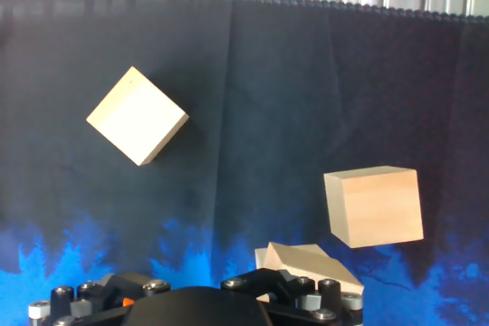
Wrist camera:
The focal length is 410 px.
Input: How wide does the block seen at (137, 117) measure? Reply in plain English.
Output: Something like 6.3 cm.
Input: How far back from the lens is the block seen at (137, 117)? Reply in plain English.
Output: Maybe 34.3 cm.
